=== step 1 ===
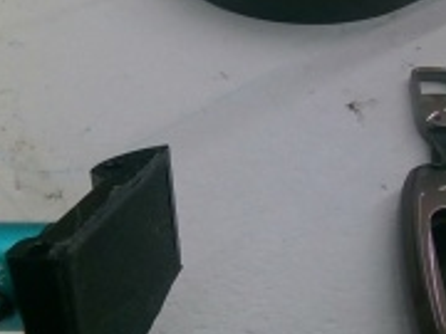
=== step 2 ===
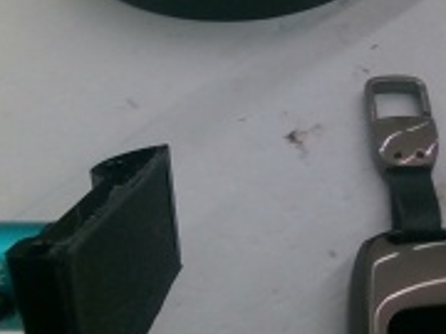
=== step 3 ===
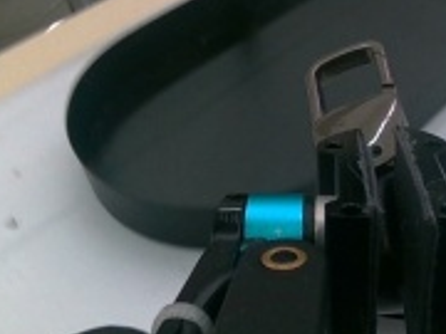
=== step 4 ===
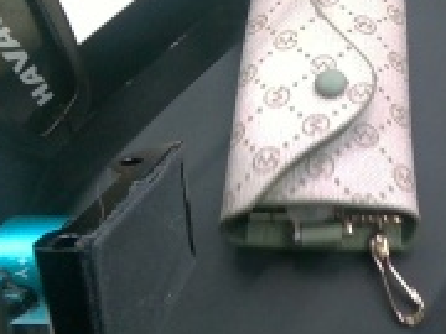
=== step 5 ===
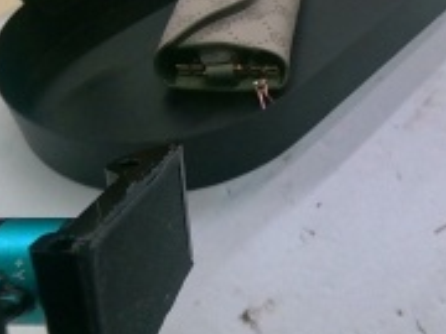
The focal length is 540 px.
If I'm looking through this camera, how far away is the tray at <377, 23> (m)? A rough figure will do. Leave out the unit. 0.24
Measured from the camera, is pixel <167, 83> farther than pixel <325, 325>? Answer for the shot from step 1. Yes.
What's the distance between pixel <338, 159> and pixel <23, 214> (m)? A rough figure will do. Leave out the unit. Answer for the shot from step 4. 0.10
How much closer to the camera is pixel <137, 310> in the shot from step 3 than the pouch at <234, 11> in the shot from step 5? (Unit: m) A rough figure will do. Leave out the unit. 0.04
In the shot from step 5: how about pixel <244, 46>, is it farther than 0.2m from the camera Yes.
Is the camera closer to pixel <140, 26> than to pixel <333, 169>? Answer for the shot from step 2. No.
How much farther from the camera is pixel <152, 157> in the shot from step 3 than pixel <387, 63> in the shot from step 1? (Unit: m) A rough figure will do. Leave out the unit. 0.05
